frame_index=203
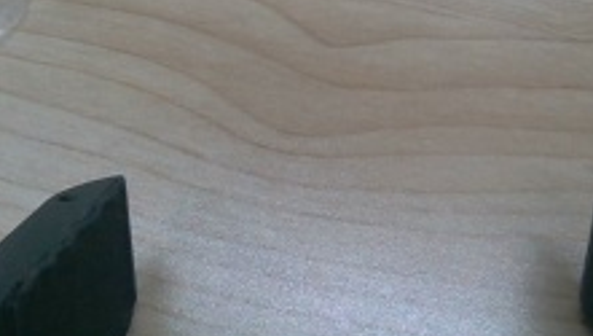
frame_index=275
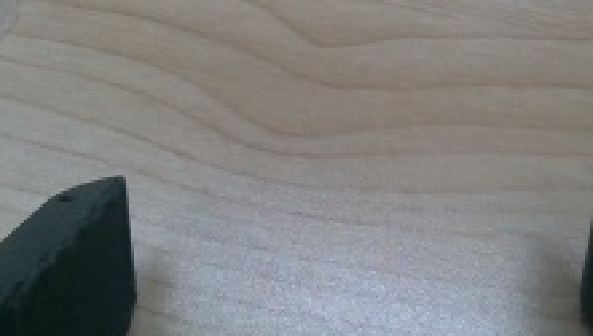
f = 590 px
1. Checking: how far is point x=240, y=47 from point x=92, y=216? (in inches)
roughly 2.6in
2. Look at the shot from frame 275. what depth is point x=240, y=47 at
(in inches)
roughly 5.2in
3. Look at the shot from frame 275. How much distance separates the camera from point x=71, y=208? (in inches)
roughly 3.1in
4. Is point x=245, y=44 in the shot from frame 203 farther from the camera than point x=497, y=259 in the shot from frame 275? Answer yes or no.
yes
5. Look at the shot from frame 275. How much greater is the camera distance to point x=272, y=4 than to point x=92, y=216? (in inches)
roughly 2.4in
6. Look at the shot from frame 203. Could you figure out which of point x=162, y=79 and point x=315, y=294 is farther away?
point x=162, y=79
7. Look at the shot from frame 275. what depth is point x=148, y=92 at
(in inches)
roughly 5.0in
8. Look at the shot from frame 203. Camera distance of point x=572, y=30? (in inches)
roughly 5.2in
